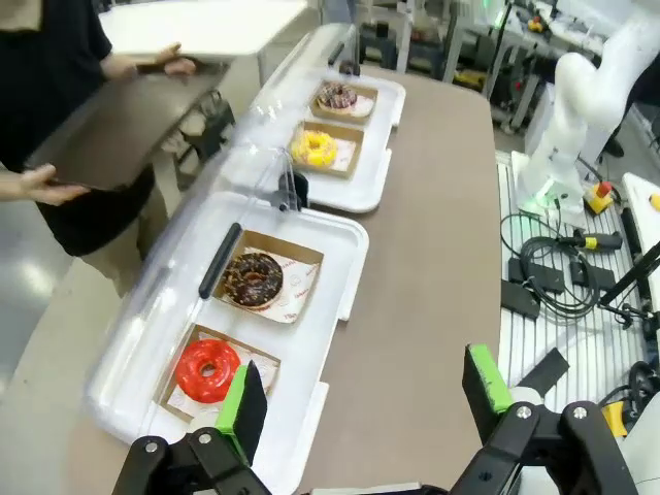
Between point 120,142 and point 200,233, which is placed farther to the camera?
point 120,142

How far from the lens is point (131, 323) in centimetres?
36.1

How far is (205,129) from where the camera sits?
60.52 inches

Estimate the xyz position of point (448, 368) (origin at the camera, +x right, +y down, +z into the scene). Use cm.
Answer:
(17.8, 17.3, 52.2)

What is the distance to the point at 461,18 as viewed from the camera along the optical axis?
195.2 cm

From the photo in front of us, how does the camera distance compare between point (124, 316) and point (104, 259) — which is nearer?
point (124, 316)

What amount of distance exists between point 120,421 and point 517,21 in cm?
283.8

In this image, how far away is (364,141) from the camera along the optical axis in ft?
2.549

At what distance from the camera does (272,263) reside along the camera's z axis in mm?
572

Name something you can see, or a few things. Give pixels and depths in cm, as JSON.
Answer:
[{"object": "red donut", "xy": [208, 369], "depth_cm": 49.4}]

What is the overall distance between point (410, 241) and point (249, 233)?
0.278m

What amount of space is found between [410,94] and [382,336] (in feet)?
2.191

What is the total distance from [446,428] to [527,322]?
0.377m

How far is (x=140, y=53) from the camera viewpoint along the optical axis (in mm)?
1134

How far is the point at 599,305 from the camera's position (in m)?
0.665

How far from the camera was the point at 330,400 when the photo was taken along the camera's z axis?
19.31 inches

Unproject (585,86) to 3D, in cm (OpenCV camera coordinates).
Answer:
(55.0, -35.7, 61.1)

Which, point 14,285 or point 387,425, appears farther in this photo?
point 14,285
